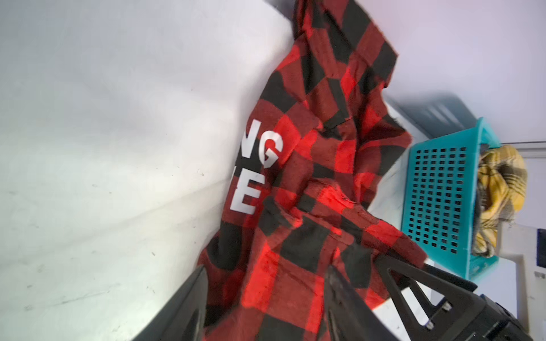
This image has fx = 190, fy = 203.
| 3D dist the surface at (89, 290) to the surface at (159, 145) | 104 mm |
| 3D dist the surface at (297, 123) to the surface at (327, 177) | 69 mm |
| 3D dist the surface at (283, 90) to the surface at (379, 50) | 155 mm |
